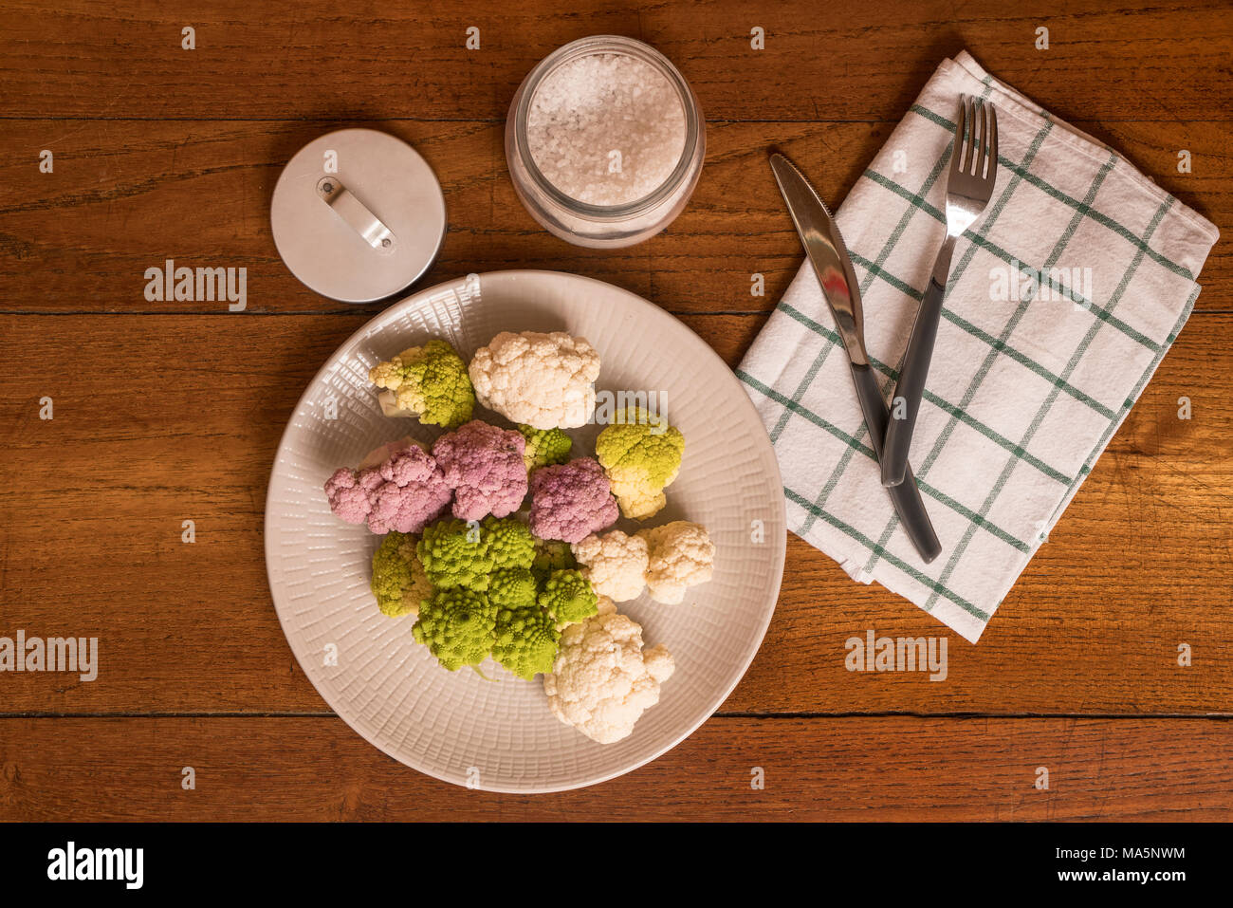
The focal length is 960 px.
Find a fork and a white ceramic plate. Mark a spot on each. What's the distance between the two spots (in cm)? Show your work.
Fork: at (960, 217), depth ≈ 49.8 cm
White ceramic plate: at (509, 705), depth ≈ 50.1 cm
Difference in the image plane ≈ 34.5 cm
Depth difference = 50.1 - 49.8 = 0.3 cm
Distance = √(difference in the image plane² + depth difference²) = √(34.5² + 0.3²) = 34.5 cm
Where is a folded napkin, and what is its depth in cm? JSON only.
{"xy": [994, 353], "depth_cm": 50.7}
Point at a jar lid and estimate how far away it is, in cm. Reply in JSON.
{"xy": [358, 214], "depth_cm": 47.7}
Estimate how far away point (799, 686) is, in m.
0.53
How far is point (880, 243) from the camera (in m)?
0.51
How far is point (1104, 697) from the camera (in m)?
0.53
